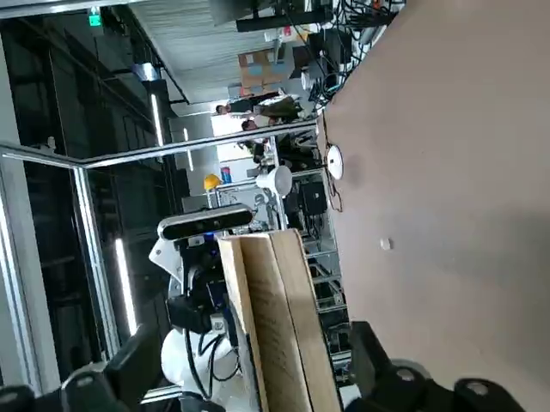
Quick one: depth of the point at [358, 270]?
133.7 cm.

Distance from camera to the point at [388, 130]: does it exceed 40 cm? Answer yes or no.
Yes.

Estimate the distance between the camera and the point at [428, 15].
59.6 cm.

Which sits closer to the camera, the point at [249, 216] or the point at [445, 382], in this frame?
The point at [249, 216].

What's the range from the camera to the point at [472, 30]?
49.5 cm.

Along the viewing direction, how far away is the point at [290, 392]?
17.1 cm.

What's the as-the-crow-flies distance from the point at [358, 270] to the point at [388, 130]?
66.8 cm.

